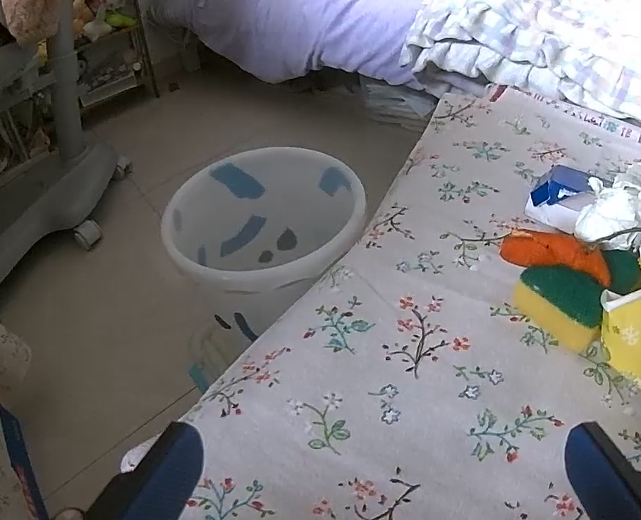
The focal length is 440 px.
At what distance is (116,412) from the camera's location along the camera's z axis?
0.586m

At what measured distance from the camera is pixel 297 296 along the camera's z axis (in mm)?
345

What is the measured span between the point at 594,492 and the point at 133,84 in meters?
1.807

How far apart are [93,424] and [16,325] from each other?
1.171 ft

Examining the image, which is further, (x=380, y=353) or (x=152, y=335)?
(x=152, y=335)

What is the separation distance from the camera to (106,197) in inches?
40.91

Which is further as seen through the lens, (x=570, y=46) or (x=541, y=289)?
(x=570, y=46)

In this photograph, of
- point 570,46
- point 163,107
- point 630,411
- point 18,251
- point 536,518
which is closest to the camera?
point 536,518

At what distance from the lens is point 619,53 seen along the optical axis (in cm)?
41.0

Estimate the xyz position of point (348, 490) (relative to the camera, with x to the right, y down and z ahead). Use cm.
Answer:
(1.1, 11.0, 18.7)

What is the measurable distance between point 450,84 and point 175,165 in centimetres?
74.7

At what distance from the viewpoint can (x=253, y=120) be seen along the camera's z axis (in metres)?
1.247

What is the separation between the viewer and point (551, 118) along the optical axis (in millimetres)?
444

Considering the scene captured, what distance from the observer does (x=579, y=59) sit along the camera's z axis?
1.446 feet

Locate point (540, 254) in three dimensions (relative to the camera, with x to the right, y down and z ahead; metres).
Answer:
(0.132, -0.006, 0.238)

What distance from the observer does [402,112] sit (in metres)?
1.079

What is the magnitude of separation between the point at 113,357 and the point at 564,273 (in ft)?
2.221

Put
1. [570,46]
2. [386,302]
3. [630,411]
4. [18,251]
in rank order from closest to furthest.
[630,411] → [386,302] → [570,46] → [18,251]

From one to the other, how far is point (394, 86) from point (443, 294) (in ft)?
2.963

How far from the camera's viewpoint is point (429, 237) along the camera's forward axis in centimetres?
31.3

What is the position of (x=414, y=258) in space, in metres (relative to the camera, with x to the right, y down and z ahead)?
(0.065, -0.001, 0.299)

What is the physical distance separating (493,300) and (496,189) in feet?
0.434

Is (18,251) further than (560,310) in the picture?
Yes
